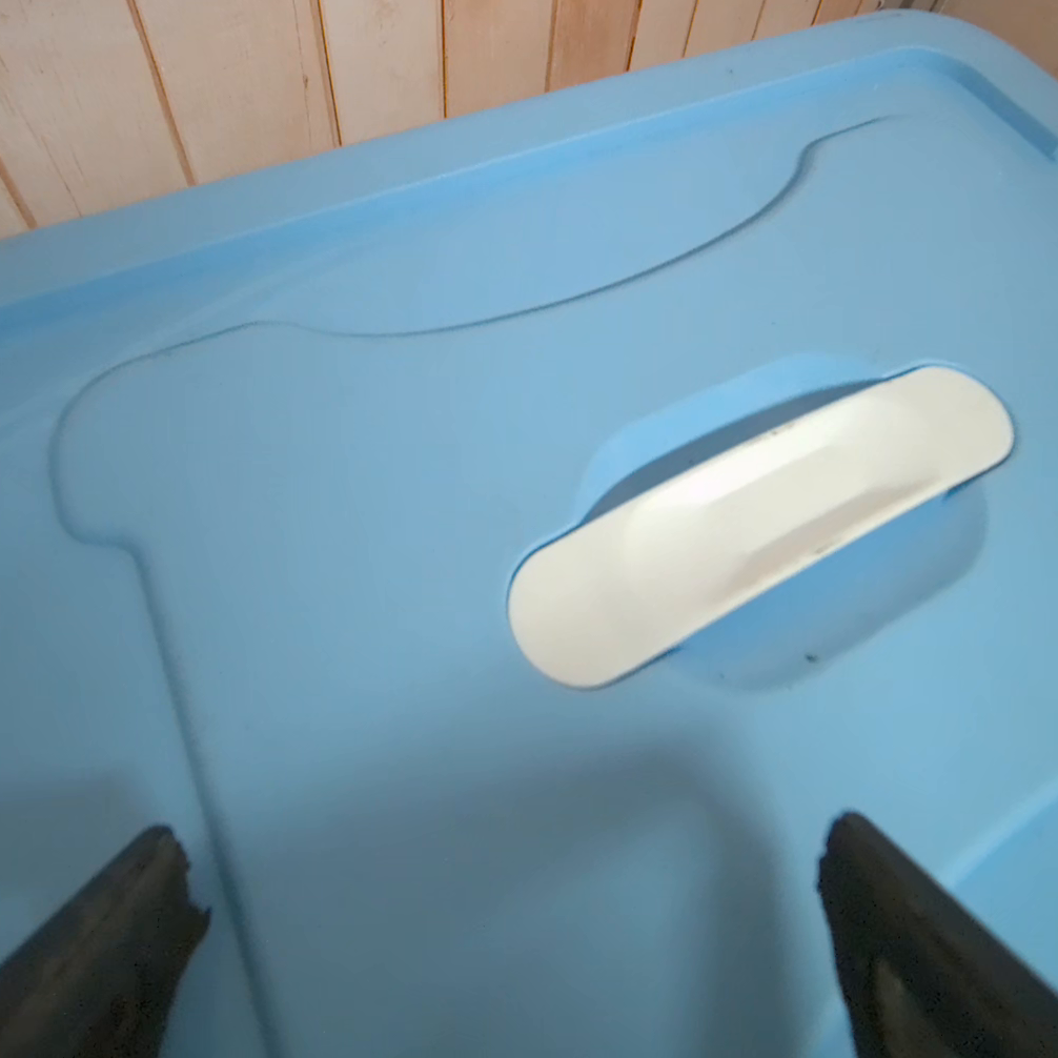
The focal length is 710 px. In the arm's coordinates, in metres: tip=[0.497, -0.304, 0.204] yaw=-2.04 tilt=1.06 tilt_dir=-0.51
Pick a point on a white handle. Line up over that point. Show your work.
White handle: pixel (645, 573)
Spot straight below the gripper: (491, 872)
Gap right in the picture ≈ 0.027 m
Gap up in the picture ≈ 0.043 m
Picture right, in the arm's axes = (cos(yaw), sin(yaw)) = (cos(-2.04), sin(-2.04)) = (-0.452, -0.892)
Picture up, in the arm's axes = (-sin(yaw), cos(yaw)) = (0.892, -0.452)
Move = gap right * picture right + gap up * picture up = 0.027 * (-0.452, -0.892) + 0.043 * (0.892, -0.452) = (0.026, -0.044) m
Target = tip + move = (0.497, -0.304) + (0.026, -0.044) = (0.523, -0.348) m
Distance to move = sqrt(0.026^2 + (-0.044)^2) = 0.051 m
Lined up already (within 0.02 m)? 0.051 >= 0.02, so no
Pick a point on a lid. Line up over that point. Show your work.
Lid: pixel (176, 464)
Spot straight below the gripper: (491, 872)
Gap right in the picture ≈ -0.058 m
Gap up in the picture ≈ 0.062 m
Picture right, in the arm's axes = (cos(yaw), sin(yaw)) = (cos(-2.04), sin(-2.04)) = (-0.452, -0.892)
Picture up, in the arm's axes = (-sin(yaw), cos(yaw)) = (0.892, -0.452)
Move = gap right * picture right + gap up * picture up = -0.058 * (-0.452, -0.892) + 0.062 * (0.892, -0.452) = (0.082, 0.024) m
Target = tip + move = (0.497, -0.304) + (0.082, 0.024) = (0.579, -0.280) m
Distance to move = sqrt(0.082^2 + 0.024^2) = 0.085 m
Lined up already (within 0.02 m)? 0.085 >= 0.02, so no
